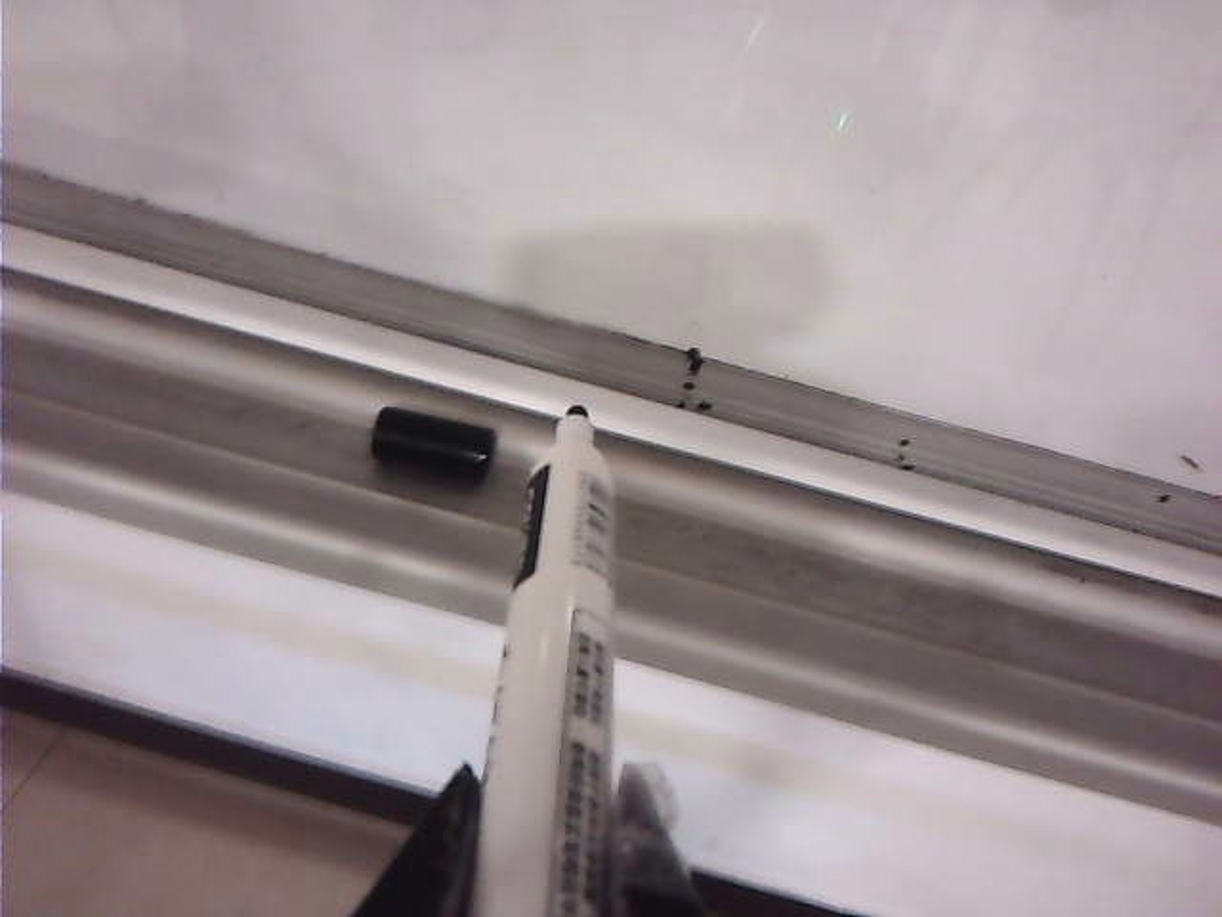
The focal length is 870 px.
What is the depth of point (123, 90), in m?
0.221
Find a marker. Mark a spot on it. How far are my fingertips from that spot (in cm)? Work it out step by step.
Where the fingertips would meet: at (540, 793), depth ≈ 9.6 cm
Marker: at (545, 816), depth ≈ 8.6 cm
Ahead = object depth - fingertip depth = 8.6 - 9.6 = -1.0 cm
Right of the fingertips ≈ 0.1 cm
Down from the fingertips ≈ -0.2 cm
Total distance = √(ahead² + right² + down²) = √((-1.0)² + 0.1² + (-0.2)²) = 1.0 cm
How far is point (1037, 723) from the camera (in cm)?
22.1
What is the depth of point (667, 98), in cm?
19.5
